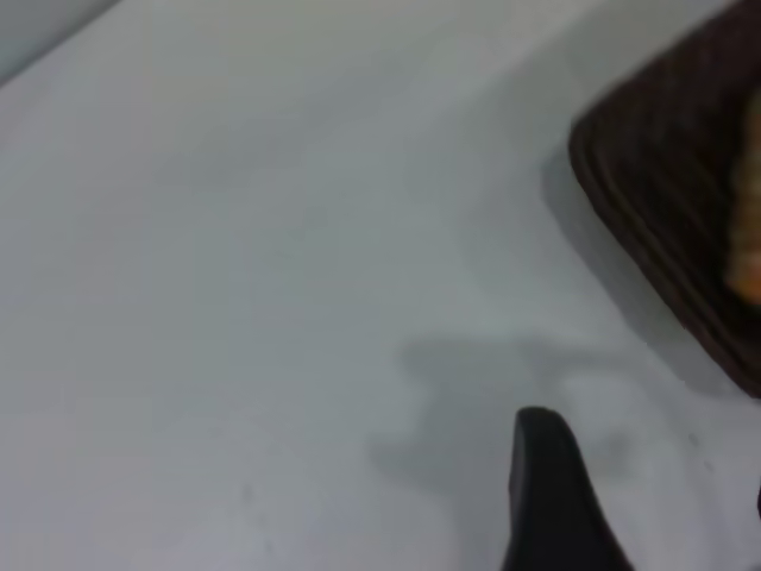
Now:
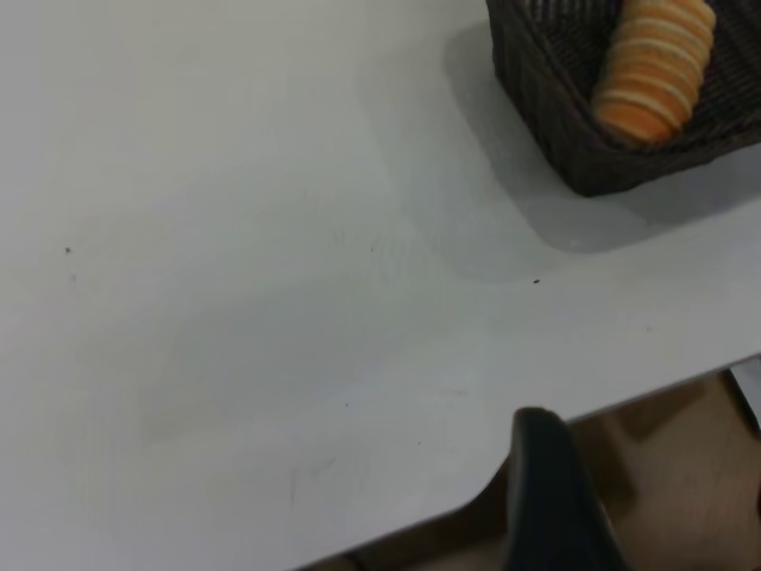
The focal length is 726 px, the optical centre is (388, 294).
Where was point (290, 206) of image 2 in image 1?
[432, 414]
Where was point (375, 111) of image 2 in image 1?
[486, 283]
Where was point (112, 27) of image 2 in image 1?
[203, 251]
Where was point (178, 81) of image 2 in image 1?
[286, 298]
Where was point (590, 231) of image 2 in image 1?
hidden
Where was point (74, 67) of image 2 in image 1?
[185, 307]
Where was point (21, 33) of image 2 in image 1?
[123, 280]
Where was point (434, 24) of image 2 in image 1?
[523, 155]
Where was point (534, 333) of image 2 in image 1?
[705, 505]
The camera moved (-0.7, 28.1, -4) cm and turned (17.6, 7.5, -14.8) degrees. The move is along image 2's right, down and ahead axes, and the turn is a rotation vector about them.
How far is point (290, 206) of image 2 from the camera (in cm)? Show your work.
Same point in image 1: (432, 414)
Lens distortion: small
Corrected for the turn = (432, 414) rotated by (-17.6, -7.5, 14.8) degrees = (270, 658)
Parallax in y = 658 - 206 = 452 px
Pixels from centre = 658 - 294 = 364 px
Depth = (focal length × move down - pixels from centre × move ahead) / parallax = (726 × 28.1 - 364 × (-4)) / 452 = (20400.6 - (-1456)) / 452 = 21856.6 / 452 = 48.4 cm
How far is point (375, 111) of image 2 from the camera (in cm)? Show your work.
Same point in image 1: (486, 283)
Lens distortion: small
Corrected for the turn = (486, 283) rotated by (-17.6, -7.5, 14.8) degrees = (363, 524)
Parallax in y = 524 - 111 = 413 px
Pixels from centre = 524 - 294 = 230 px
Depth = (focal length × move down - pixels from centre × move ahead) / parallax = (726 × 28.1 - 230 × (-4)) / 413 = (20400.6 - (-920)) / 413 = 21320.6 / 413 = 51.6 cm
